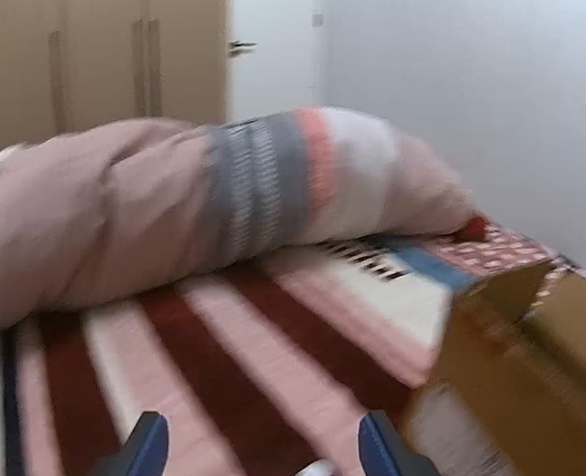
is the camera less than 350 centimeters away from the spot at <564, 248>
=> yep
